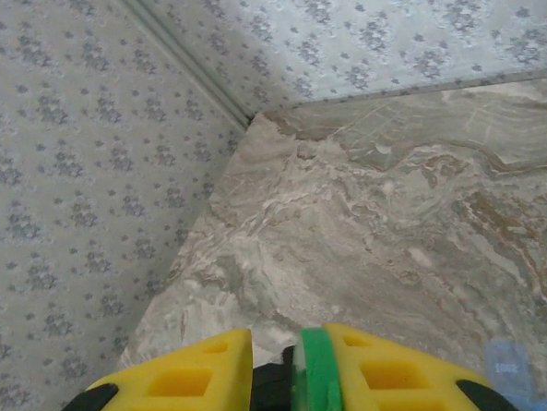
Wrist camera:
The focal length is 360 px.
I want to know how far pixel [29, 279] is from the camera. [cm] About 56.8 cm.
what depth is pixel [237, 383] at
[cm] It's about 7.1 cm away.
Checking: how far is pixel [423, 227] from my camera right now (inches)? The depth is 16.1 in.
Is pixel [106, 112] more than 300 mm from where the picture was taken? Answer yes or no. Yes
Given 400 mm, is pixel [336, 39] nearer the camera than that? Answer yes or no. No
